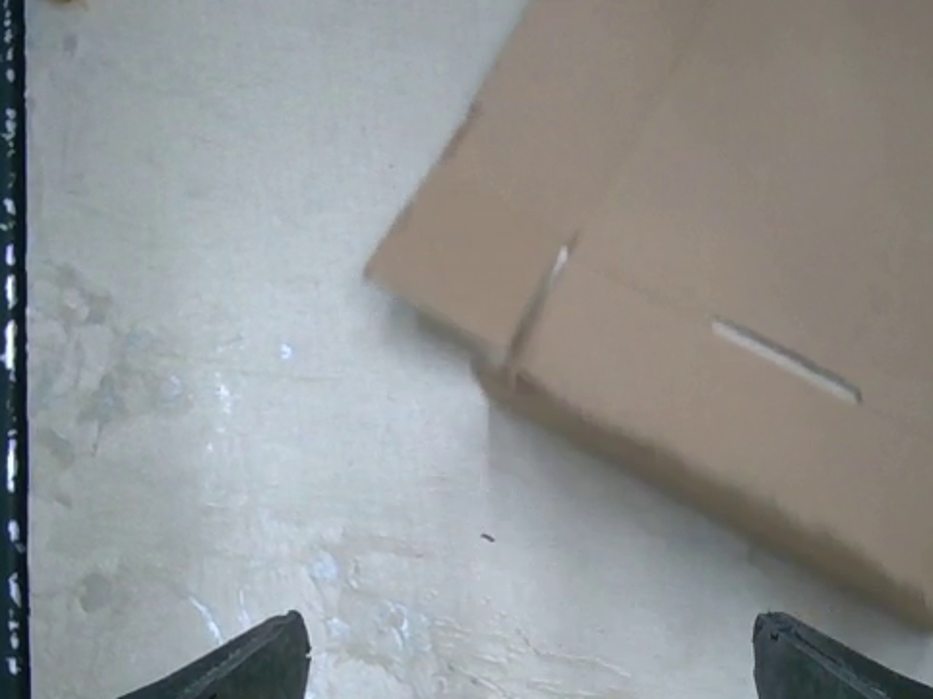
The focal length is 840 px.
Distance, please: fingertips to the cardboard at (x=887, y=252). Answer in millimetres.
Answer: about 241 millimetres
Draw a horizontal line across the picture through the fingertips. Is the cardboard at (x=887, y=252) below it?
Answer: no
